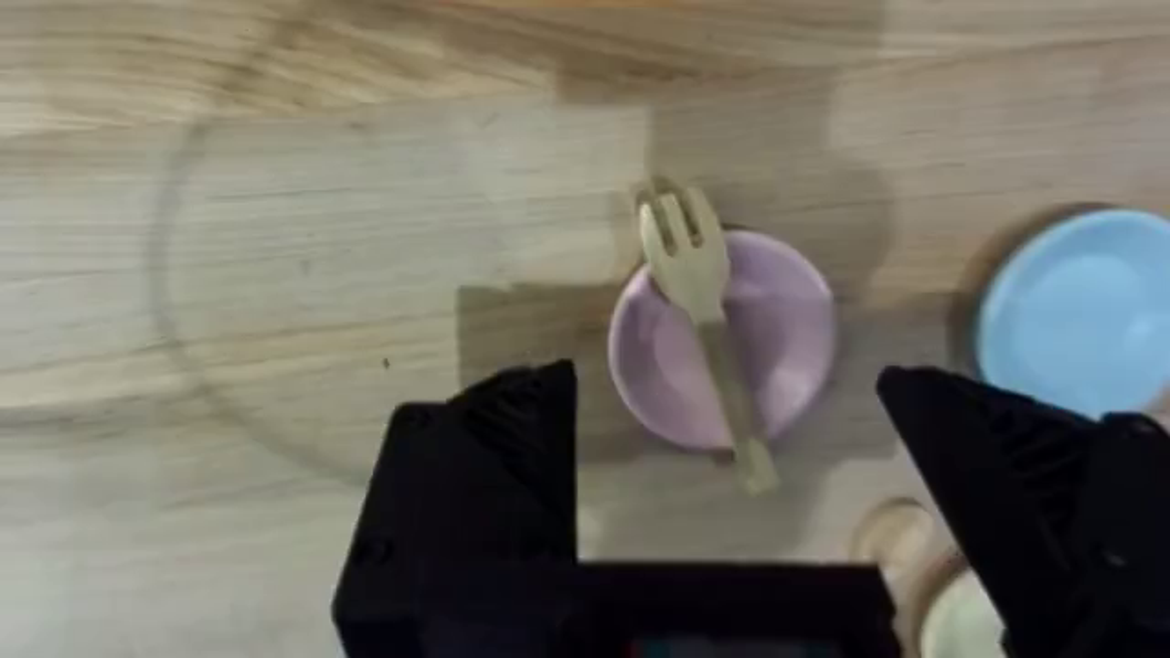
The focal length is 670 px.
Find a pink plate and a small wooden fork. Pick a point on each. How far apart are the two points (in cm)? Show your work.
Pink plate: at (777, 300), depth ≈ 22.9 cm
Small wooden fork: at (684, 245), depth ≈ 21.6 cm
Gap across the image ≈ 3.8 cm
Depth gap = 22.9 - 21.6 = 1.3 cm
Distance = √(gap across the image² + depth gap²) = √(3.8² + 1.3²) = 4.0 cm
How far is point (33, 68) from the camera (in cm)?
20.7
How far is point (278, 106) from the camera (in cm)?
21.2
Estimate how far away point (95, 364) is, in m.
0.236
